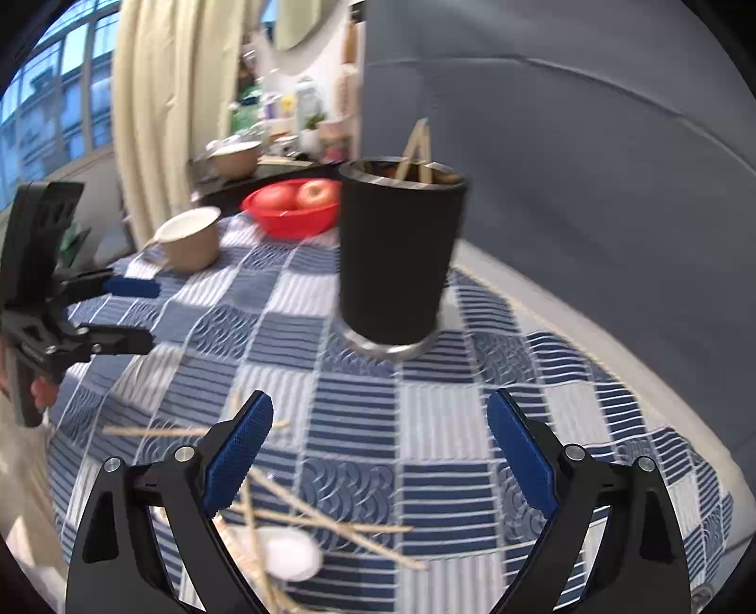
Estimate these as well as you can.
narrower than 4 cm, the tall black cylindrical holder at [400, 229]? no
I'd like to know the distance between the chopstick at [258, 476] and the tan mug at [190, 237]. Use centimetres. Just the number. 30.4
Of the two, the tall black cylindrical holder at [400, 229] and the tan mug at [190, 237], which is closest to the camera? tall black cylindrical holder
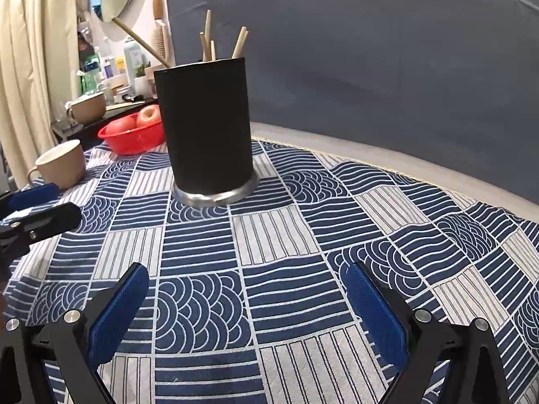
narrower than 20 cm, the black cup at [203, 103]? yes
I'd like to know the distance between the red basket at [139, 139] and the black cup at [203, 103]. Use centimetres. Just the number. 26.0
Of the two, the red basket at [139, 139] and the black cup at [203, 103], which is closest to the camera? black cup
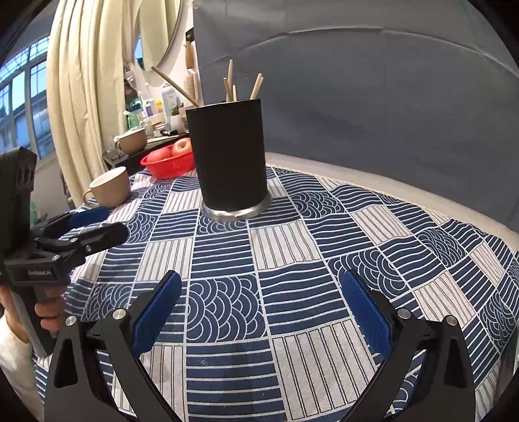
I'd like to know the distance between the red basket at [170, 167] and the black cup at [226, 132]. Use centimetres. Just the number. 26.5
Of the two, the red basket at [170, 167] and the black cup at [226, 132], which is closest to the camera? black cup
